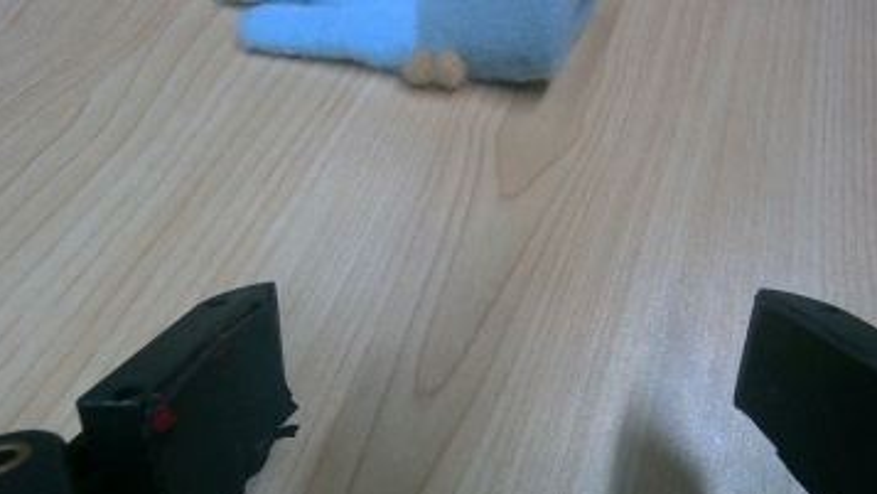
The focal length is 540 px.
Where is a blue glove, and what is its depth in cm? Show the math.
Position in the image: (440, 43)
Endpoints: (241, 44), (571, 44)
Size in the image = 571 − 241 = 330 px
True size ≈ 10.3 cm
Distance from the camera = focal length × true size / size in the image = 540 × 10.3 / 330 = 16.9 cm
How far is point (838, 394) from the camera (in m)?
0.07
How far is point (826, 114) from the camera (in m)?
0.16
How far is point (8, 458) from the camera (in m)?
0.06
